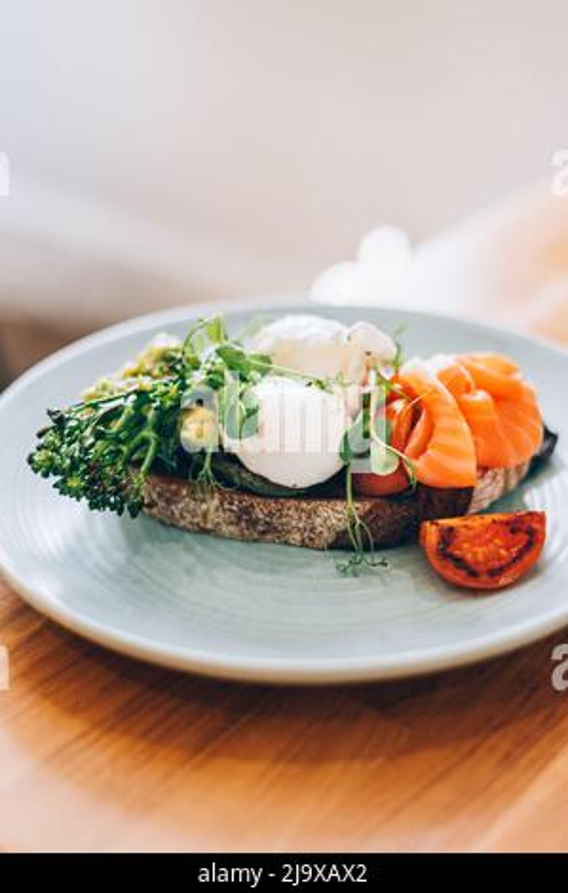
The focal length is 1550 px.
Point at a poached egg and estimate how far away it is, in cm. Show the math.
Pixel: (325, 346)
Endpoints: (253, 339), (396, 354)
Apparent size = √((396 - 253)² + (354 - 339)²) = 144 px
True size ≈ 5.8 cm
Distance from the camera = focal length × true size / apparent size = 1550 × 5.8 / 144 = 62.4 cm
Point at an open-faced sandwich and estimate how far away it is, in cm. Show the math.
Pixel: (310, 445)
Endpoints: (52, 418), (546, 456)
Apparent size = √((546 - 52)² + (456 - 418)²) = 495 px
True size ≈ 19.3 cm
Distance from the camera = focal length × true size / apparent size = 1550 × 19.3 / 495 = 60.4 cm
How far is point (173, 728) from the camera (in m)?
0.532
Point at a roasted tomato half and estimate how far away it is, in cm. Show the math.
Pixel: (485, 548)
Endpoints: (426, 553), (544, 540)
Apparent size = √((544 - 426)² + (553 - 540)²) = 119 px
True size ≈ 4.4 cm
Distance from the camera = focal length × true size / apparent size = 1550 × 4.4 / 119 = 57.3 cm
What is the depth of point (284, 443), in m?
0.593
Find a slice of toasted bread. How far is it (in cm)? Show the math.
Pixel: (316, 512)
Endpoints: (149, 512), (525, 474)
Apparent size = √((525 - 149)² + (512 - 474)²) = 378 px
True size ≈ 14.7 cm
Distance from the camera = focal length × true size / apparent size = 1550 × 14.7 / 378 = 60.3 cm
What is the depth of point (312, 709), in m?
0.539
